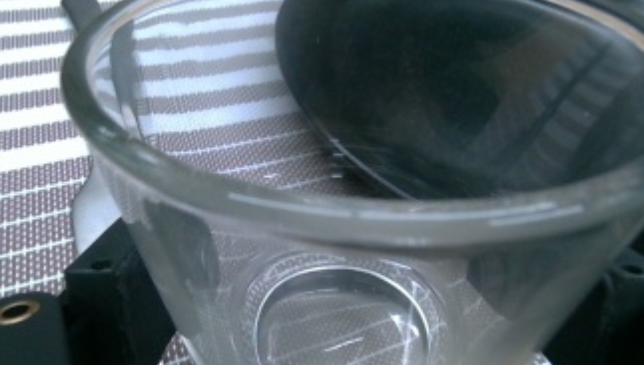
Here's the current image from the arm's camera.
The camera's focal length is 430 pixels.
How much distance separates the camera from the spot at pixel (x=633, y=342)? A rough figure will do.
0.07 metres.
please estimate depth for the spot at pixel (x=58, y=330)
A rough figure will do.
0.06 metres.
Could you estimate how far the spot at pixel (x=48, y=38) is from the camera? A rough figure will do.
0.20 metres.
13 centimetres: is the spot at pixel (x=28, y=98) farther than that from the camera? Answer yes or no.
Yes.
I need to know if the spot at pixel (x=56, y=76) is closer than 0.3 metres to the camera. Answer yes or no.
Yes.
